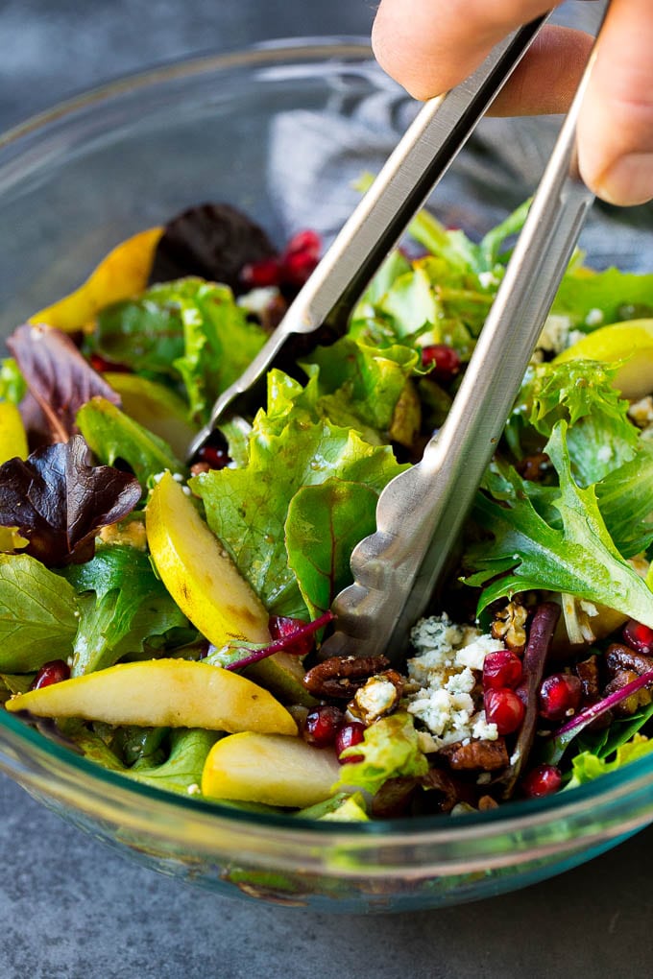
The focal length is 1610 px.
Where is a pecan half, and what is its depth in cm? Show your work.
Location: (343, 675)
Opposite edges: (304, 686), (389, 661)
Span in pixels = √((389 − 304)² + (686 − 661)²) = 89 px
True span ≈ 2.3 cm
Depth = focal length × true span / span in pixels = 1610 × 2.3 / 89 = 41.6 cm
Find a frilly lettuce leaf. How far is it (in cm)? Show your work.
Location: (278, 481)
Opposite edges: (241, 573), (315, 379)
Span in pixels = √((315 − 241)² + (573 − 379)²) = 208 px
True span ≈ 5.7 cm
Depth = focal length × true span / span in pixels = 1610 × 5.7 / 208 = 44.1 cm
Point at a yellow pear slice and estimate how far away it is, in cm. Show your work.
Location: (200, 569)
Opposite edges: (153, 490), (247, 641)
Span in pixels = √((247 − 153)² + (641 − 490)²) = 178 px
True span ≈ 4.7 cm
Depth = focal length × true span / span in pixels = 1610 × 4.7 / 178 = 42.5 cm
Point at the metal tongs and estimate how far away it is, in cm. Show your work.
Location: (490, 368)
Opposite edges: (372, 651), (519, 30)
Span in pixels = √((519 − 372)² + (651 − 30)²) = 638 px
True span ≈ 16.7 cm
Depth = focal length × true span / span in pixels = 1610 × 16.7 / 638 = 42.1 cm
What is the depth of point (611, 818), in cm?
37.0
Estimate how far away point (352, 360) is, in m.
0.48
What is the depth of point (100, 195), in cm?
62.0
